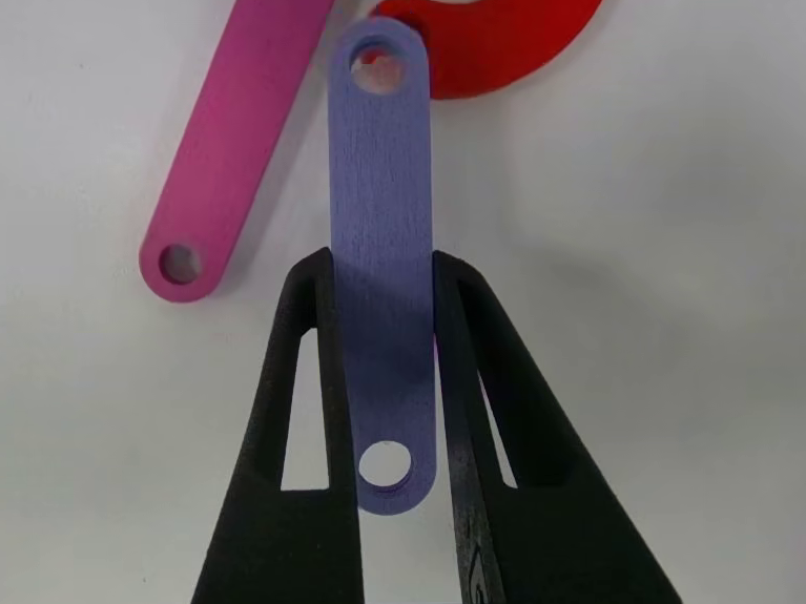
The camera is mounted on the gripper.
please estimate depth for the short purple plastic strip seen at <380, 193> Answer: 4.6in
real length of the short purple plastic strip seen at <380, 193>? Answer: 3.4in
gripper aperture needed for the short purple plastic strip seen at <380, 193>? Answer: 0.7in
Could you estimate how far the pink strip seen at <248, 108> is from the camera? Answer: 5.5in
